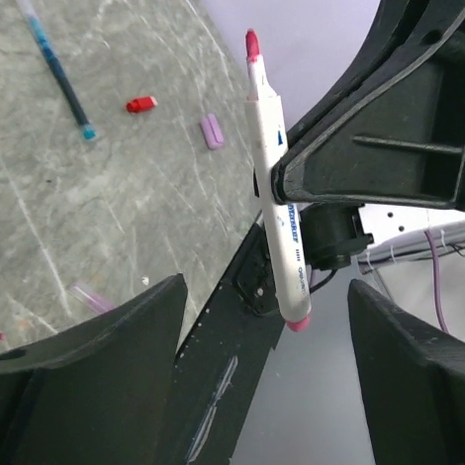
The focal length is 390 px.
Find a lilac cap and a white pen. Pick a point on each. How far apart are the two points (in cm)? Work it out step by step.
Lilac cap: at (209, 124), depth ≈ 51.6 cm
White pen: at (264, 108), depth ≈ 12.5 cm
Difference across the image ≈ 14.4 cm
Depth difference = 51.6 - 12.5 = 39.1 cm
Distance = √(difference across the image² + depth difference²) = √(14.4² + 39.1²) = 41.7 cm
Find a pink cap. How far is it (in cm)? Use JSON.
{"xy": [297, 326], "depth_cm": 15.9}
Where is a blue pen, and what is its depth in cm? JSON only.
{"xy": [46, 51], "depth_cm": 35.0}
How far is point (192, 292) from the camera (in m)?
0.427
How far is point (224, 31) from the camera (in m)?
0.676
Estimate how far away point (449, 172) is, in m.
0.158
